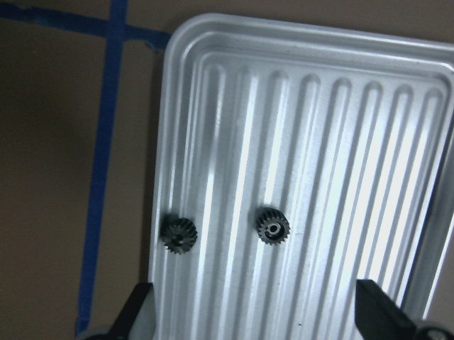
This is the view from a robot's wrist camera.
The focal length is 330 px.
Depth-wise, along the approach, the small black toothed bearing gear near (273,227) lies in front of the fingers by 6 centimetres.
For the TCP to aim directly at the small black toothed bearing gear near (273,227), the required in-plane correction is 2 centimetres right and 1 centimetre up.
